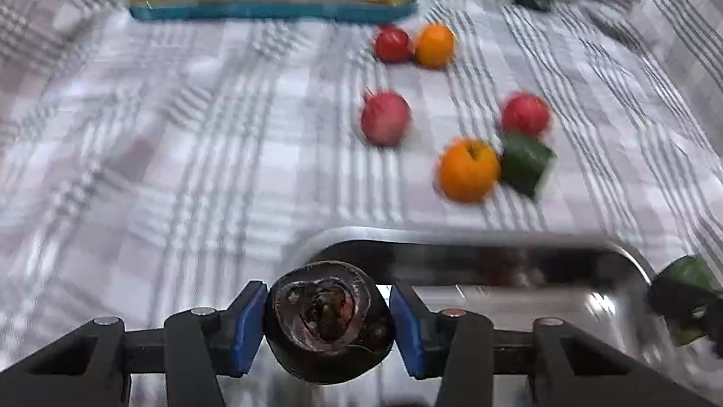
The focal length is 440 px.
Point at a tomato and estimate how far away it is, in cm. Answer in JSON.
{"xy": [392, 43], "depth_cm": 37.3}
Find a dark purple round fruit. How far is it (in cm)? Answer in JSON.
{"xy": [328, 318], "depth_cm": 13.2}
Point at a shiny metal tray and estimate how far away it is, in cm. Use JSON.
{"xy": [618, 261], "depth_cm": 25.4}
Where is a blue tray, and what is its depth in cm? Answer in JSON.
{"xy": [268, 9], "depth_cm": 40.9}
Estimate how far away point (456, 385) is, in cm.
7.0
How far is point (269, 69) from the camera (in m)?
0.36
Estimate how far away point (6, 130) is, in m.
0.32
